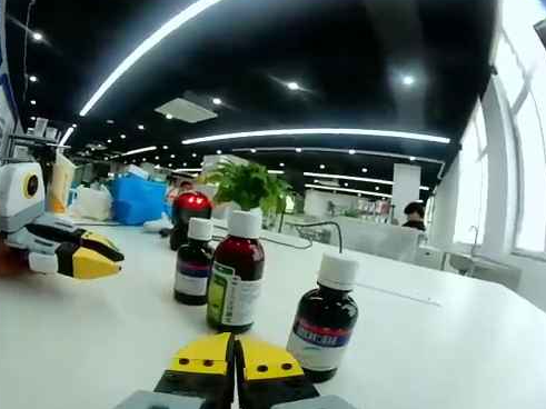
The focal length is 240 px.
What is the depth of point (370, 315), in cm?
28.7
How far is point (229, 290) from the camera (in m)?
0.200
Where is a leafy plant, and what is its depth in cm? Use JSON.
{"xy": [248, 186], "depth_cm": 92.6}
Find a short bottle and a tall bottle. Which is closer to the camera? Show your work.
Short bottle: pixel (327, 311), depth ≈ 14.3 cm
Tall bottle: pixel (238, 260), depth ≈ 20.1 cm
Depths: 14.3 < 20.1
Answer: short bottle
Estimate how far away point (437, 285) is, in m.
0.464
